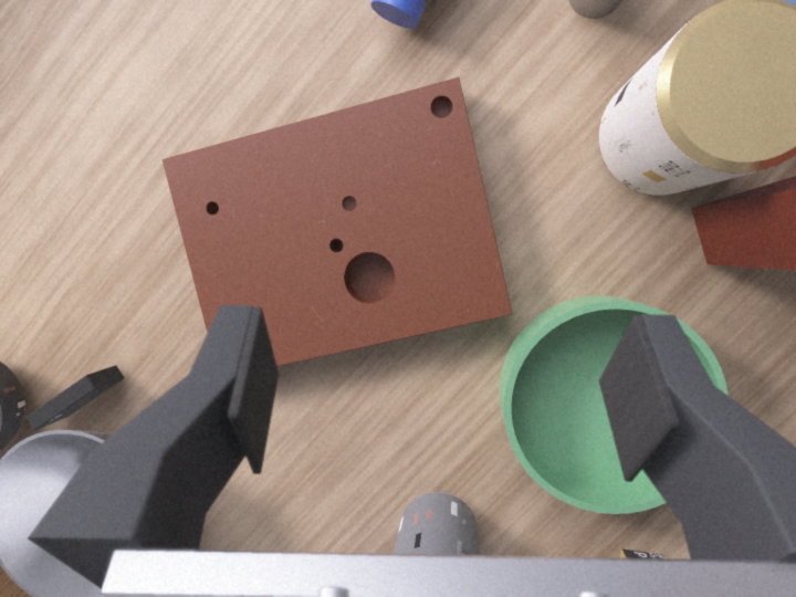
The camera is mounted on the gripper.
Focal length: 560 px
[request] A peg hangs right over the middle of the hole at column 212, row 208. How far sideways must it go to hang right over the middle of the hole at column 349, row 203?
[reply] 8.8 centimetres
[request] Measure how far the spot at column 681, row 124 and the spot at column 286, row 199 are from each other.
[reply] 21.9 centimetres
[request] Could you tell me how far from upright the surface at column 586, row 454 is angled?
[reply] 90 deg
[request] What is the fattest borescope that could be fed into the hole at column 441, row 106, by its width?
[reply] 1.3 centimetres
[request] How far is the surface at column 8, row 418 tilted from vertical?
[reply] 3 deg
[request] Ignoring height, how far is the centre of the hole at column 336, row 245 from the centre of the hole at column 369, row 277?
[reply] 2.9 centimetres
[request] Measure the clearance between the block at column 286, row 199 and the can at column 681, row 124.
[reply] 7.6 centimetres
